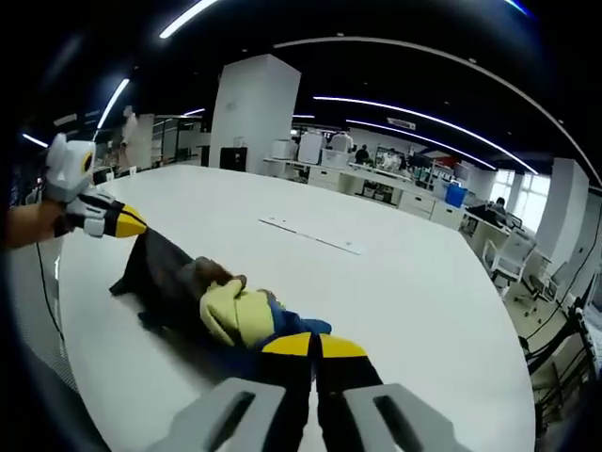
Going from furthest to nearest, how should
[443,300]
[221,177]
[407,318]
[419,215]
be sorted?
[419,215]
[221,177]
[443,300]
[407,318]

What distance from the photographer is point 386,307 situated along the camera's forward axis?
0.303 meters

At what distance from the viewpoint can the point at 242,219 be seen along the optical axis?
537mm

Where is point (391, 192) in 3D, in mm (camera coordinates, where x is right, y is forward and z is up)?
(1945, 4401, 1170)

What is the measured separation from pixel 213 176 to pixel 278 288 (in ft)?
3.459

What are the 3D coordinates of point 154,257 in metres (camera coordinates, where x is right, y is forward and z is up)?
(-0.179, 0.175, -0.019)

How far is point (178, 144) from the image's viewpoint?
4326mm

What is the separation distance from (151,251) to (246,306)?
0.484 ft

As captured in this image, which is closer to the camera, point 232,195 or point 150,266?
point 150,266

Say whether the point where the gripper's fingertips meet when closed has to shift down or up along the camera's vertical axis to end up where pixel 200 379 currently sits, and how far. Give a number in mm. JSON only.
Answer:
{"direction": "down", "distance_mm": 92}

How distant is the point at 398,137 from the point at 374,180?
4.434m

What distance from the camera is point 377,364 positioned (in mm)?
203

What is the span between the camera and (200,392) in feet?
0.442

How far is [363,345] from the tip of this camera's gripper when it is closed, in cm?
14.4

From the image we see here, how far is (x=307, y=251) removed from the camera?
43.5 cm

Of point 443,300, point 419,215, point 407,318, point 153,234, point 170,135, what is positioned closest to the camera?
point 153,234

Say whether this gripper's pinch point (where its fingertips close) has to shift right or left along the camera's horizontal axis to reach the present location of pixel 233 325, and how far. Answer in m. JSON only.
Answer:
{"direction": "left", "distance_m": 0.070}

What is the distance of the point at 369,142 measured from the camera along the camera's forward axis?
5.600 m

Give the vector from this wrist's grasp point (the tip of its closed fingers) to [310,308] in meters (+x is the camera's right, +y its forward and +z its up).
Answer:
(-0.012, 0.156, -0.045)

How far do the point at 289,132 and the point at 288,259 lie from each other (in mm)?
3362

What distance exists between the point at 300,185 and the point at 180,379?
106.5 centimetres

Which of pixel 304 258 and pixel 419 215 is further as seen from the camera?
pixel 419 215

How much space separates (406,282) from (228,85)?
3520 mm

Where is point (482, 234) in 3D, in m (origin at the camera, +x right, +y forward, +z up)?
(2.655, 2.230, 0.111)

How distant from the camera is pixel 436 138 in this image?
463.3 centimetres

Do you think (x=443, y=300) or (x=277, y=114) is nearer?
(x=443, y=300)

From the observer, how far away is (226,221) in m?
0.510
